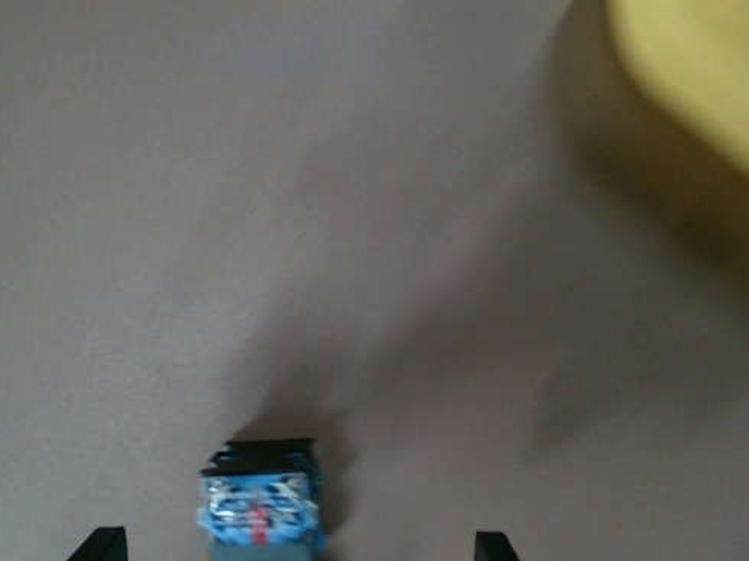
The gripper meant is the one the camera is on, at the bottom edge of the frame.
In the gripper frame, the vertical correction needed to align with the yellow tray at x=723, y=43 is 14.1 cm up.
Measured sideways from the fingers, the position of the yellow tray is 11.9 cm right.
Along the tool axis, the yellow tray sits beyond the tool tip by 1.9 cm.
